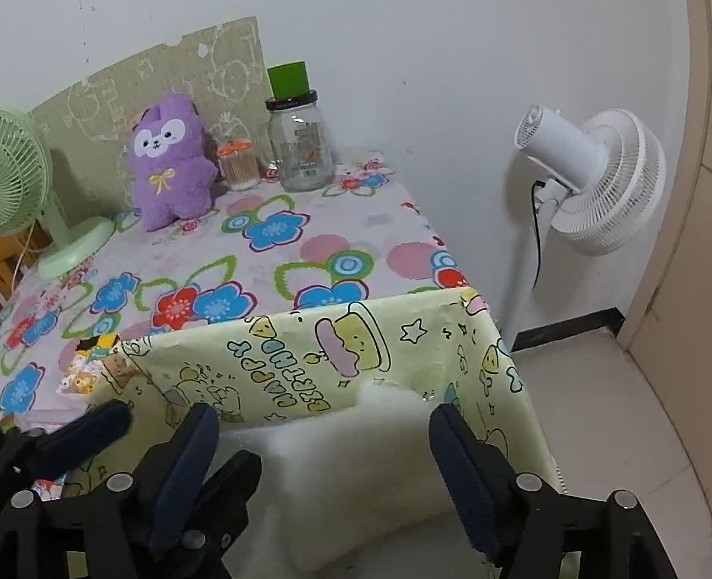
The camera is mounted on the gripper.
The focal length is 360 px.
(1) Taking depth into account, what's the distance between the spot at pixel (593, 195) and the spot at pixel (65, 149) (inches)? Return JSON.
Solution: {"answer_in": 37.3}
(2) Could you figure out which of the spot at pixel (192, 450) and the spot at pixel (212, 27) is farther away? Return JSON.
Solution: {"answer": "spot at pixel (212, 27)"}
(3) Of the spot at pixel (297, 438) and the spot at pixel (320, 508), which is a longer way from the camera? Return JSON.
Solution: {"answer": "spot at pixel (297, 438)"}
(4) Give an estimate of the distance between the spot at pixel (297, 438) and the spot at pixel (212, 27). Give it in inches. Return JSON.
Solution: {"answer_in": 23.6}
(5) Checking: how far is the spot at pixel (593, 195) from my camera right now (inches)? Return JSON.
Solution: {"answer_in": 19.7}
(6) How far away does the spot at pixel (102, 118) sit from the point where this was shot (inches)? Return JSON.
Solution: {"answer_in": 18.8}
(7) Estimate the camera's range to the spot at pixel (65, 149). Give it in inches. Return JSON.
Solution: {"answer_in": 19.1}
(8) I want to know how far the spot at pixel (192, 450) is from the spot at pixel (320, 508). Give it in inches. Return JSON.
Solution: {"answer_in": 4.1}
